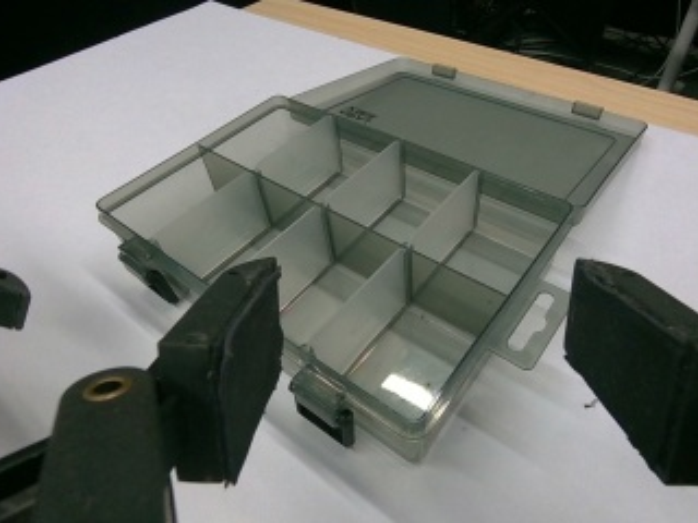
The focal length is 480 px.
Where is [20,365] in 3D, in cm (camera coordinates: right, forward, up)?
(-15.4, 23.3, -4.9)

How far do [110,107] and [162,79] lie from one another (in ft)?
0.18

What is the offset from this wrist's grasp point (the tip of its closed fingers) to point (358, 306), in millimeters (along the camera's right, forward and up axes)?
(-13, 82, -12)

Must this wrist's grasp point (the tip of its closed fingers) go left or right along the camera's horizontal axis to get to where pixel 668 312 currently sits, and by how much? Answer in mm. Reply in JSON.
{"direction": "right", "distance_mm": 34}

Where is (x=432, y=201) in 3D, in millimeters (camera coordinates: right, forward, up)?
(49, 274, 35)

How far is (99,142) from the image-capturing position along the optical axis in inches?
14.32

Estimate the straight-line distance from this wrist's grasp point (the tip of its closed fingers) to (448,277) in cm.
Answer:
8.7

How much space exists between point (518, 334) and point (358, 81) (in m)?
0.26

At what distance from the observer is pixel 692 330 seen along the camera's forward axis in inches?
2.63

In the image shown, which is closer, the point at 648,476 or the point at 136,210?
the point at 648,476

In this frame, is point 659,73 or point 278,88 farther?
point 659,73

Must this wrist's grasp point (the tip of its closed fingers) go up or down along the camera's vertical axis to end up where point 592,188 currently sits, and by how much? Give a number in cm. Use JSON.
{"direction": "up", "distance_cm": 5.0}

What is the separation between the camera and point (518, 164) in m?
0.29

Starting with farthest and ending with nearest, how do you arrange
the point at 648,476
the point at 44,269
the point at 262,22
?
the point at 262,22 → the point at 44,269 → the point at 648,476

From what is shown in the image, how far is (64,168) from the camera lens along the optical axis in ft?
1.13

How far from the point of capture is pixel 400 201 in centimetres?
28.3

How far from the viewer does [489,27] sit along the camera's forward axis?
165.3 centimetres

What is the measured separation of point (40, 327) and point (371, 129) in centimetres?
20.0

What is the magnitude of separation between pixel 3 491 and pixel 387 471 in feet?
0.47

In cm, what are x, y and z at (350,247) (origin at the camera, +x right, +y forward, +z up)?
(0.1, 23.4, 0.7)

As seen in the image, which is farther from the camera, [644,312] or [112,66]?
[112,66]

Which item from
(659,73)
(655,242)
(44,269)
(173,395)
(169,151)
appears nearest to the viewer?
(173,395)

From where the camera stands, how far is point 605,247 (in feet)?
0.80

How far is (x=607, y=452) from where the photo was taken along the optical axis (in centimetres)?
17.5

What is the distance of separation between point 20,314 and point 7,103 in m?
0.33

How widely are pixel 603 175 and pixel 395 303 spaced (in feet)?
0.53

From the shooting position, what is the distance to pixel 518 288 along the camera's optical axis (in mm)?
181
